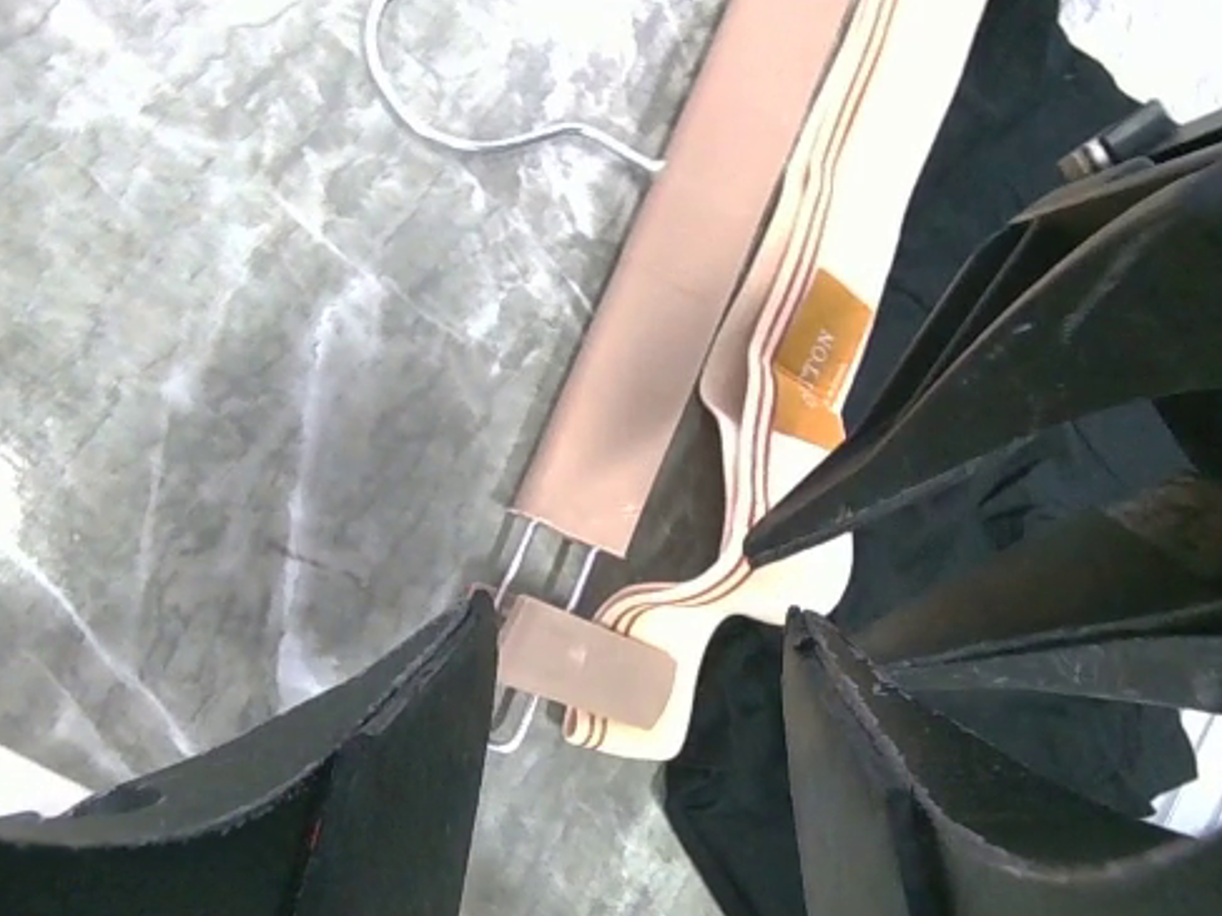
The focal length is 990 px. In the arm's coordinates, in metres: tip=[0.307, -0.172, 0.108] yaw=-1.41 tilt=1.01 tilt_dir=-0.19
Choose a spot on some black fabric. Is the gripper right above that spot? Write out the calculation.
Black fabric: at (1037, 96)
Spot straight below the gripper: (458, 597)
Error right in the picture: about 0.189 m
Error up in the picture: about 0.163 m
Picture right, in the arm's axes = (cos(yaw), sin(yaw)) = (cos(-1.41), sin(-1.41)) = (0.160, -0.987)
Picture up, in the arm's axes = (-sin(yaw), cos(yaw)) = (0.987, 0.160)
Move = error right * picture right + error up * picture up = 0.189 * (0.160, -0.987) + 0.163 * (0.987, 0.160) = (0.191, -0.160) m
Target = tip + move = (0.307, -0.172) + (0.191, -0.160) = (0.498, -0.332) m
Distance to move = sqrt(0.191^2 + (-0.160)^2) = 0.249 m
Lined up (within 0.02 m)? 0.249 >= 0.02, so no
